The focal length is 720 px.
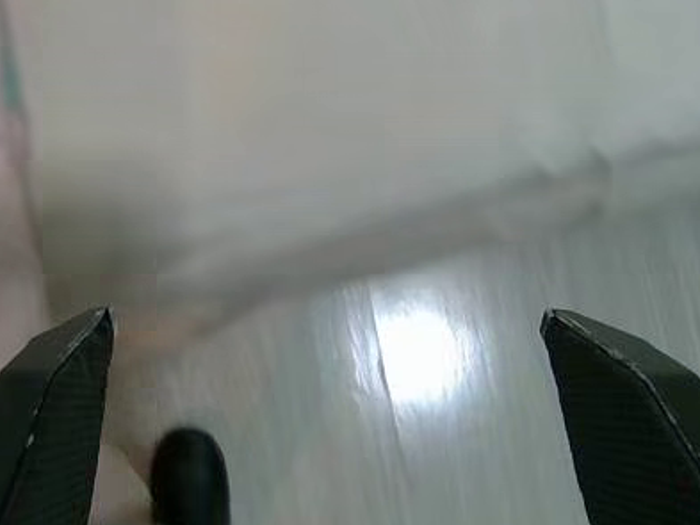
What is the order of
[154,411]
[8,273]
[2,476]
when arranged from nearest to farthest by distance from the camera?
[2,476] → [8,273] → [154,411]

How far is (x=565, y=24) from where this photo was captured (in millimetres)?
282

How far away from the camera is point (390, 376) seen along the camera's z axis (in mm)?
675

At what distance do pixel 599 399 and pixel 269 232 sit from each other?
0.614 feet

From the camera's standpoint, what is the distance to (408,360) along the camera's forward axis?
2.227ft

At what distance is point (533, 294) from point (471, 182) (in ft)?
1.426

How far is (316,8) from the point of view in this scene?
0.884ft

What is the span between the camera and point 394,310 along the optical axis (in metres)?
0.680

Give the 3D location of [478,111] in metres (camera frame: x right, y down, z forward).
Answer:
(0.047, -0.057, 0.275)

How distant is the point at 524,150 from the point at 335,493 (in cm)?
46.0

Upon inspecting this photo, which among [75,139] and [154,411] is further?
[154,411]

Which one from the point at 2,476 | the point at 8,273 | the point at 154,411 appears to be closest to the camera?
the point at 2,476

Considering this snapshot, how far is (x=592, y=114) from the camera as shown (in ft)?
0.924

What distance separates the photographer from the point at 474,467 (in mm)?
675

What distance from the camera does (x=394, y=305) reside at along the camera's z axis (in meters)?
0.680

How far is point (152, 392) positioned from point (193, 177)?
17.20 inches

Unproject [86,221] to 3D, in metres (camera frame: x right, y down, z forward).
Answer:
(-0.097, -0.015, 0.256)

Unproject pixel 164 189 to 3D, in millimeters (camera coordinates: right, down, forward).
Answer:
(-68, -27, 260)

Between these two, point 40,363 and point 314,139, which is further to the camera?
point 314,139

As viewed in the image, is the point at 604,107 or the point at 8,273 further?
the point at 604,107

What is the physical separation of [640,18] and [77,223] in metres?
0.227

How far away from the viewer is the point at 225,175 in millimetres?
262

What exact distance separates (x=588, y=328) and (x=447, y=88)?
183mm
